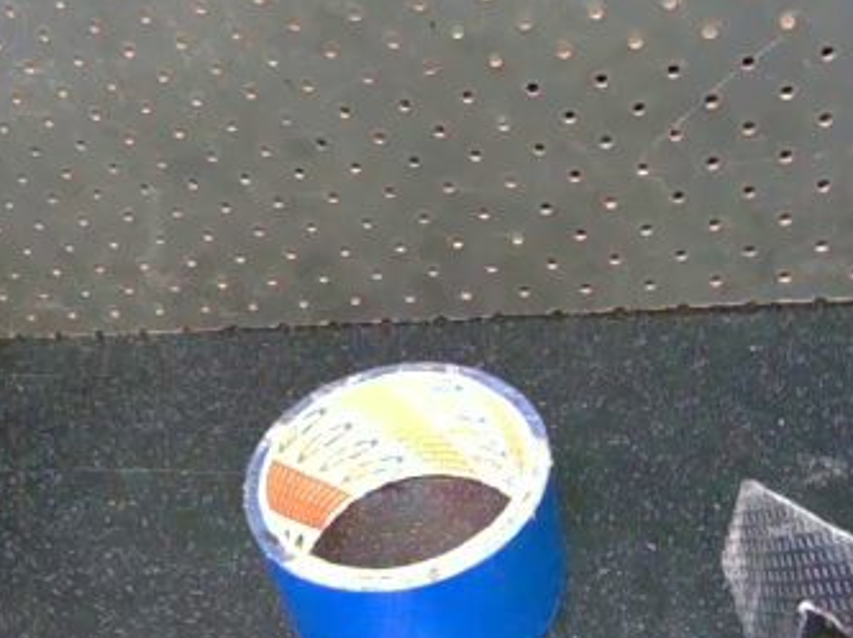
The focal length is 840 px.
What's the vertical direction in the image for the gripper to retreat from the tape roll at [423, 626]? up
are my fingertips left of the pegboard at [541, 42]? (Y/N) Y
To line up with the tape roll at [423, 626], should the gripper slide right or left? right
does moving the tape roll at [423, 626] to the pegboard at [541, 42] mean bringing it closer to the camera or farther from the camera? farther
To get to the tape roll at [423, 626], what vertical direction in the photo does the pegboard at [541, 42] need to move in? down
